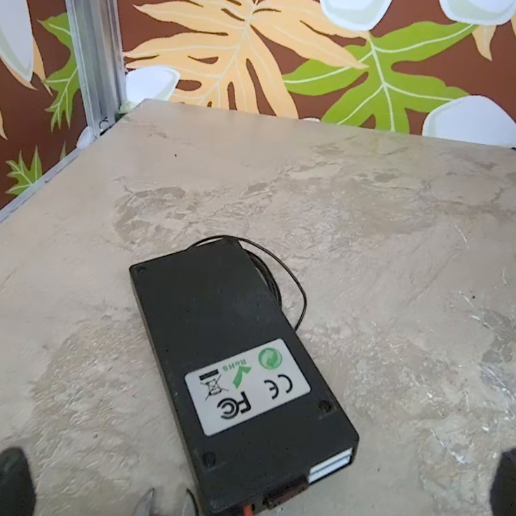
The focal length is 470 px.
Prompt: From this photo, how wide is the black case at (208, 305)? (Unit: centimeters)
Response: 6.7 cm.

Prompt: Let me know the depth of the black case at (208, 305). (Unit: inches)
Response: 10.0 in.

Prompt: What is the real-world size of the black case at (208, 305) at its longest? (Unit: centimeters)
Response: 14.1 cm.

